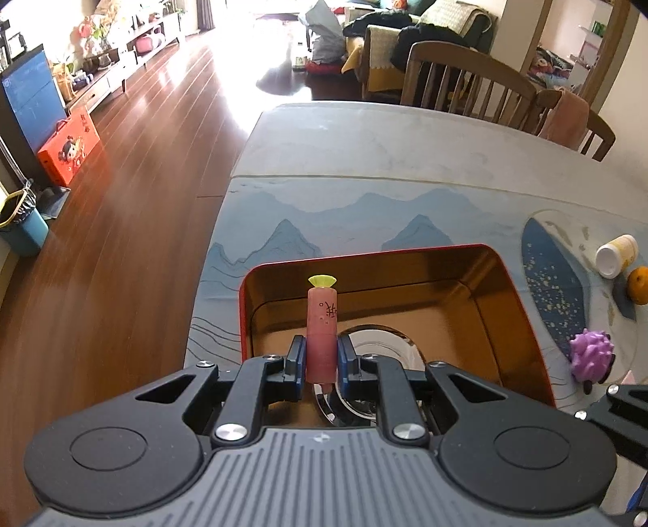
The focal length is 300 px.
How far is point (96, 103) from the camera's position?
5.124ft

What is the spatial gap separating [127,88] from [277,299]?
3085 mm

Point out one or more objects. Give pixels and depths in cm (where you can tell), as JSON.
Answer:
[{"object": "white-capped bottle", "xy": [616, 256]}, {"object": "table", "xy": [365, 154], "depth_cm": 33.8}, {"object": "pink tube", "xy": [322, 333], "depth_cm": 14.1}, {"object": "purple spiky toy", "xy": [592, 357]}, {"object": "red tin box", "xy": [519, 311], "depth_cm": 17.3}]

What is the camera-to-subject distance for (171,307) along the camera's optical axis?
1001mm

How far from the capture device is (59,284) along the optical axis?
991 mm

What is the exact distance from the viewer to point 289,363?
106 millimetres

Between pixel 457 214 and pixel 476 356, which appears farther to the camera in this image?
pixel 457 214

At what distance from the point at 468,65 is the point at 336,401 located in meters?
0.99

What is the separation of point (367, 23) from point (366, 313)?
217.7cm

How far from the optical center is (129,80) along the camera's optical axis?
7.013 feet

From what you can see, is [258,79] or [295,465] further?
[258,79]

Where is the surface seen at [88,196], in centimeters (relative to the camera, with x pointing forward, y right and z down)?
(127.9, -127.6, -41.1)

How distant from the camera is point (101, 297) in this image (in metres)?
0.99

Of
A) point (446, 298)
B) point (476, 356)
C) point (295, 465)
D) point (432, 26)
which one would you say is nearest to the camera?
point (295, 465)

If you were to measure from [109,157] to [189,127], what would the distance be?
21.79 inches

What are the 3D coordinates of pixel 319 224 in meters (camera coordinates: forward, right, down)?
(0.276, -0.001, -0.042)

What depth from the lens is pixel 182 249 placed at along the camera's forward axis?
1.14 m

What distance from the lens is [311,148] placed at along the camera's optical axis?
337 mm
